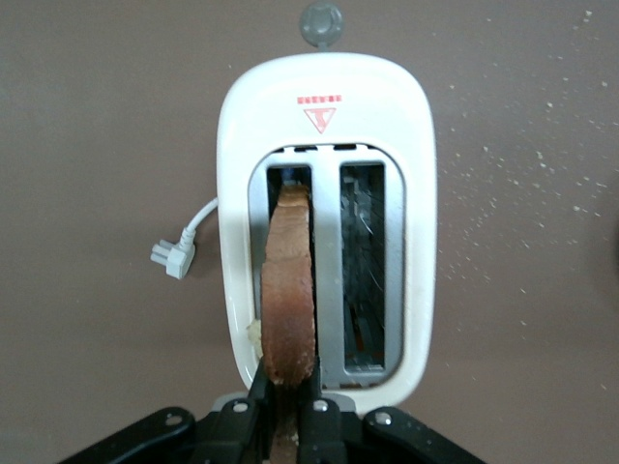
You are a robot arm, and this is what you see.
From this vantage point, how far off is pixel <536, 430>?
A) 16.4 inches
B) 11.7 inches
A)
From this vantage point, how far off is the toaster @ <416, 194>?
A) 8.3 inches
B) 17.2 inches
A)
From this vantage point, how far off is the slice @ <289, 289>?
A) 5.2 inches
B) 8.7 inches
C) 14.4 inches
D) 23.8 inches
A)
From this vantage point, how far off is pixel <282, 304>?
A) 15.2 inches
B) 5.2 inches
C) 8.9 inches
D) 25.9 inches
B)
From this vantage point, how far off is pixel <539, 393>?
A) 16.1 inches
B) 9.3 inches
A)
